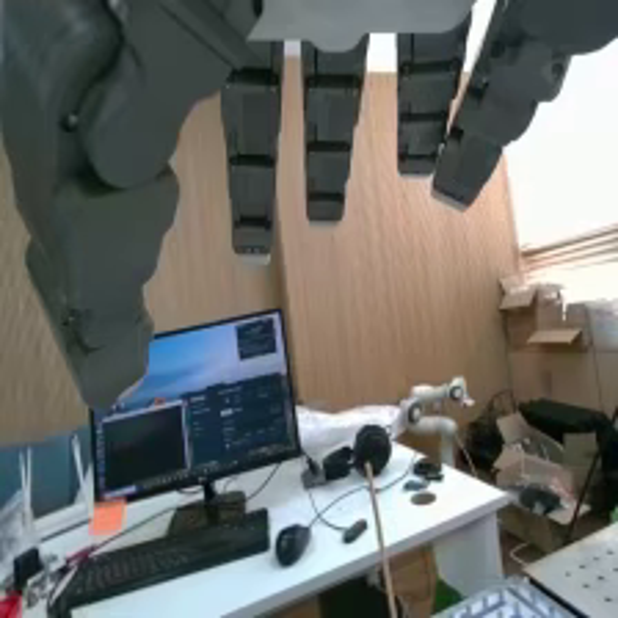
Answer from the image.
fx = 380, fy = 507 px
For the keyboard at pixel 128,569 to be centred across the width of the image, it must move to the right.
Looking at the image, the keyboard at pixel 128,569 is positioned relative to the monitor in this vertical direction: down.
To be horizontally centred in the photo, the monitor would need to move right.
